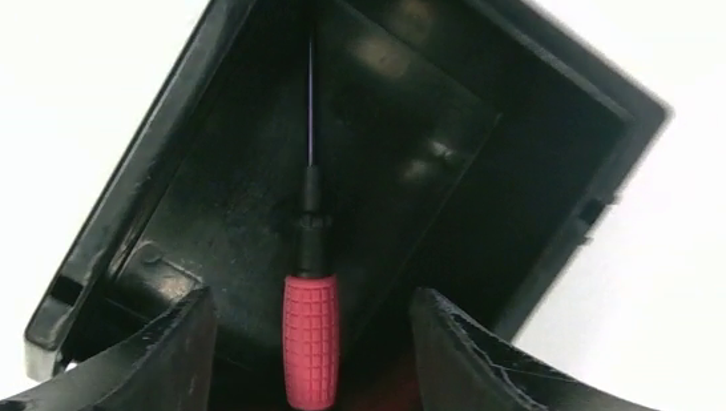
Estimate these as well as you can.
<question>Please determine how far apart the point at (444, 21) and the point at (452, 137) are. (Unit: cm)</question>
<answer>The distance is about 6.4 cm.</answer>
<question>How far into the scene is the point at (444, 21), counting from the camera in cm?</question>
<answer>Its depth is about 18.1 cm.</answer>
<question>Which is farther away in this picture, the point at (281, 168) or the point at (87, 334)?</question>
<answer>I'd go with the point at (281, 168).</answer>
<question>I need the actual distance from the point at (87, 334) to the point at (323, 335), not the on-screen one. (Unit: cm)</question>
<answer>The distance is about 8.3 cm.</answer>
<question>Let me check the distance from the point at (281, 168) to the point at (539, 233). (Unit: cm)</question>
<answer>It comes to 10.1 cm.</answer>
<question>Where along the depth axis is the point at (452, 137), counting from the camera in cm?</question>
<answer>Looks like 23.8 cm.</answer>
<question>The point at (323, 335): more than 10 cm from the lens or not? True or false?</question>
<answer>true</answer>
